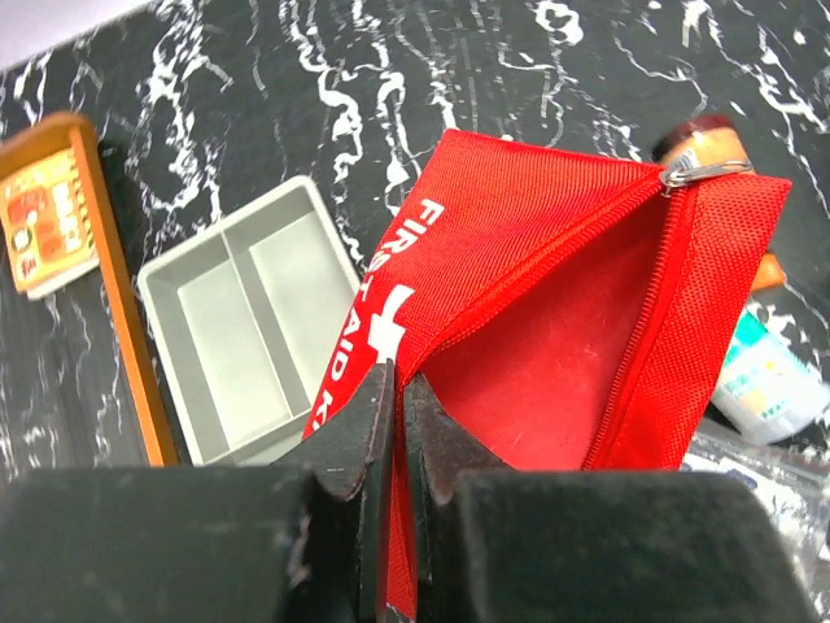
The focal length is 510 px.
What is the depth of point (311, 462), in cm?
8.0
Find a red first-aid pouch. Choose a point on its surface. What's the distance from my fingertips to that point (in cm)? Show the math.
Where the fingertips would meet: pixel (399, 379), depth ≈ 14.9 cm
Red first-aid pouch: pixel (563, 292), depth ≈ 17.4 cm
Ahead = object depth − fingertip depth = 17.4 − 14.9 = 2.5 cm
Right of the fingertips ≈ 5.6 cm
Down from the fingertips ≈ -2.7 cm
Straight-line distance = √(ahead² + right² + down²) = √(2.5² + 5.6² + (-2.7)²) = 6.7 cm
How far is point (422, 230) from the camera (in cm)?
17.3
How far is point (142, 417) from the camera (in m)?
0.33
